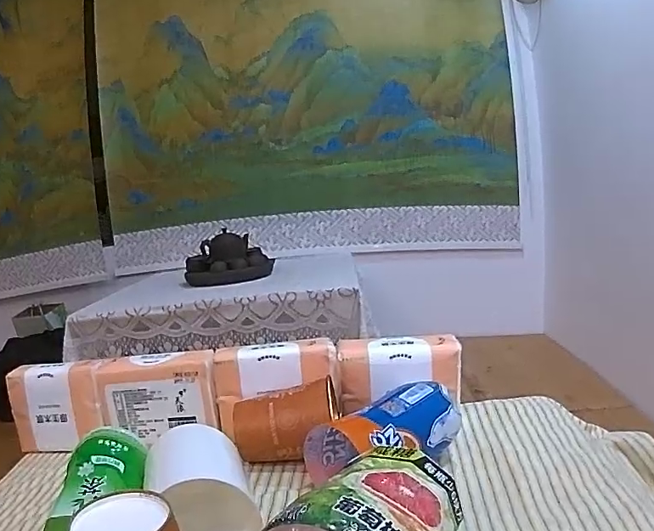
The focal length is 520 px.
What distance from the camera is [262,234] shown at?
1.831 m

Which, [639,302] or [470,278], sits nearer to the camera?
[639,302]

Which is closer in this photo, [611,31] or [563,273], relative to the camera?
[611,31]

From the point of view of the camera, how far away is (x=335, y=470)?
0.341m

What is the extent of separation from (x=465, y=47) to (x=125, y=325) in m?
1.445

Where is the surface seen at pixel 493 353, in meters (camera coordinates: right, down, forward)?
(0.552, 0.274, 1.653)

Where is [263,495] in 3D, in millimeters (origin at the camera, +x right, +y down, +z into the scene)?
(-48, 173, 368)

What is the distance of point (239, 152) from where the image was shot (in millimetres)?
1787

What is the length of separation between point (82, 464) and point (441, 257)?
1.628 metres

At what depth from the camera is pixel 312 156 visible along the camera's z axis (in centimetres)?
178.8

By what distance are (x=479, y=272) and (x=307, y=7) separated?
44.23 inches

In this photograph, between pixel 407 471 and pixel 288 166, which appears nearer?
pixel 407 471

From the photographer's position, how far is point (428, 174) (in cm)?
179.1

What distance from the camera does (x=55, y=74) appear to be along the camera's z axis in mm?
1714

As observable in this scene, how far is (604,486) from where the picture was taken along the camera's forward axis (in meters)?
0.337

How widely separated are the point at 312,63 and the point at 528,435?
5.188 feet

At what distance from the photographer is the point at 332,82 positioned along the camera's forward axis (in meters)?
1.747

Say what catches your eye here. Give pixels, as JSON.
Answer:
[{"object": "orange-blue bottle", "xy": [387, 432]}]
